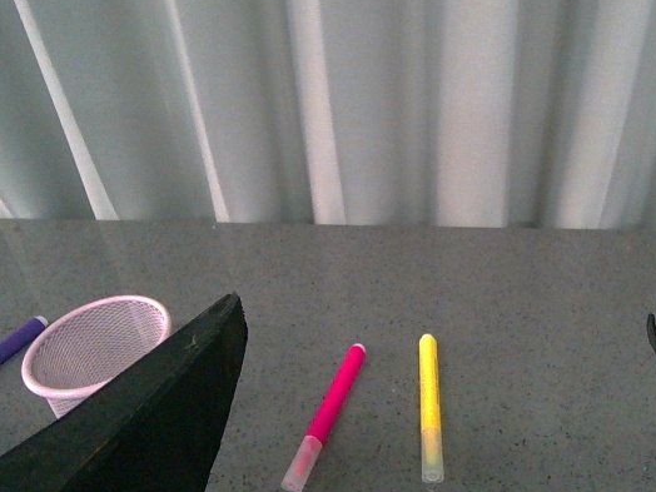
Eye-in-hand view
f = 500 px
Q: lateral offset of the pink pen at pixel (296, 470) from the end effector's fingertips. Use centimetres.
left by 8.2
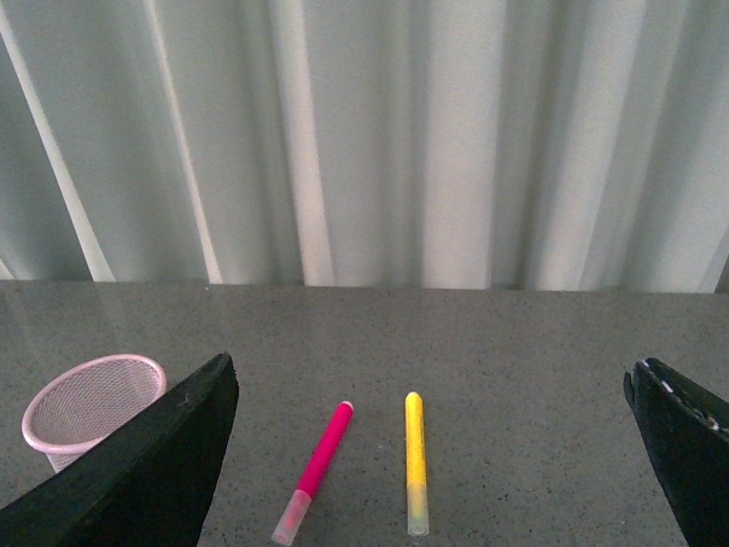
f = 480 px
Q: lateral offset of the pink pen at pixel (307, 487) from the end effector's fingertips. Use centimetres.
left by 7.0
